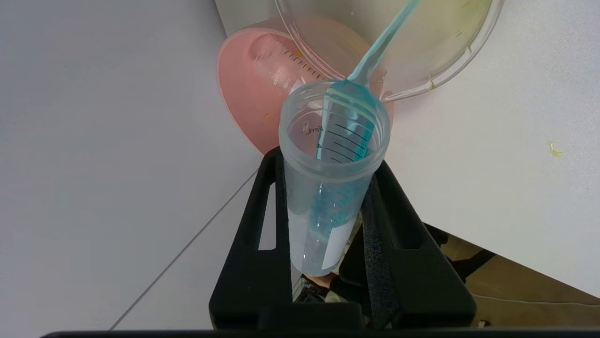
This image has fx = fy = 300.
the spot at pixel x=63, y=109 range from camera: 22.7 cm
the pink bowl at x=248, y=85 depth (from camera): 27.0 cm
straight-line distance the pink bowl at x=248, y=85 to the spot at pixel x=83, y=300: 26.9 cm
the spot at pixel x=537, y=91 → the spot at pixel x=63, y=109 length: 33.1 cm
